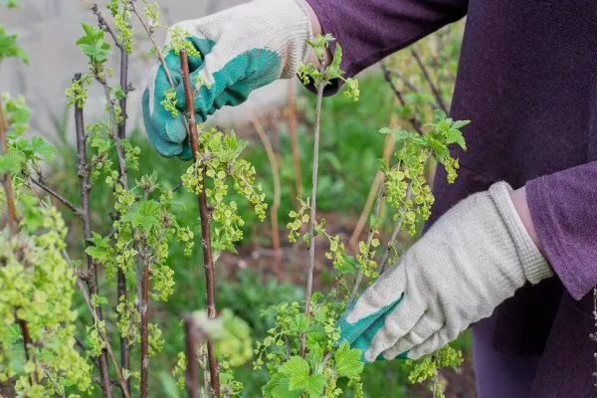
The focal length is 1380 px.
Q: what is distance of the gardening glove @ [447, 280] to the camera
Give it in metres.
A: Roughly 1.30 m.
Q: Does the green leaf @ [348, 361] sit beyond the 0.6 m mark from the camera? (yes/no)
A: Yes
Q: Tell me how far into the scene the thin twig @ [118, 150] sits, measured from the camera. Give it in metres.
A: Somewhere near 1.32 m.
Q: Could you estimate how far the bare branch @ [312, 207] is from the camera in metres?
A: Estimated at 1.29 m.
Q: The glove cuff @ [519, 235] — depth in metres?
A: 1.29 m or so.
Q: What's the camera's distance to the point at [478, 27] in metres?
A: The depth is 1.49 m.
